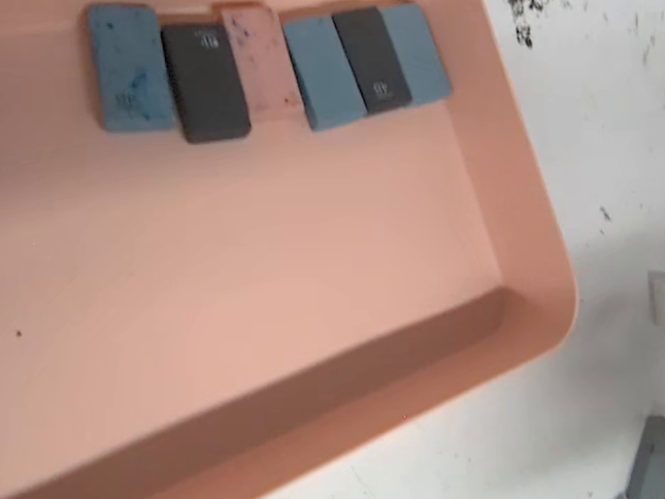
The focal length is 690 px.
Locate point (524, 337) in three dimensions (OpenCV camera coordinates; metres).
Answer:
(0.090, 0.038, 0.312)

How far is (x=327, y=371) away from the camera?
0.956 feet

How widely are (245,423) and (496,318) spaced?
0.13 m

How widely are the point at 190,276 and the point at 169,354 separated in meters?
0.03

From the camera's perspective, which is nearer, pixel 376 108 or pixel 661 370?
pixel 376 108

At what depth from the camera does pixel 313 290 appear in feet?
0.97

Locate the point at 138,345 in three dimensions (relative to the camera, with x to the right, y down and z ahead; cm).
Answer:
(-6.9, 3.3, 26.5)

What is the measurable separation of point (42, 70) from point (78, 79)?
12mm

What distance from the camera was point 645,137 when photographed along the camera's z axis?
0.40 meters

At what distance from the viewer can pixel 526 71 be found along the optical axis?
0.37 metres

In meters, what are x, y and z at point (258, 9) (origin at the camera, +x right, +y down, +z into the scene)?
(-0.029, -0.095, 0.300)

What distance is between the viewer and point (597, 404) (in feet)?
1.13

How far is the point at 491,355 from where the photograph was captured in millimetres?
311

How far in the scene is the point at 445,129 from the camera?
338 mm

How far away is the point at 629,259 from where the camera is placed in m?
0.37

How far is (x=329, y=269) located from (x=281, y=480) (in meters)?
0.09

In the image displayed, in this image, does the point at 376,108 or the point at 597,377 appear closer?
the point at 376,108

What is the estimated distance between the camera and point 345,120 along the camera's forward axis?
30.7 centimetres

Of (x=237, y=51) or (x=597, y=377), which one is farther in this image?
(x=597, y=377)

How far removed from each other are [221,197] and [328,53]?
0.08m
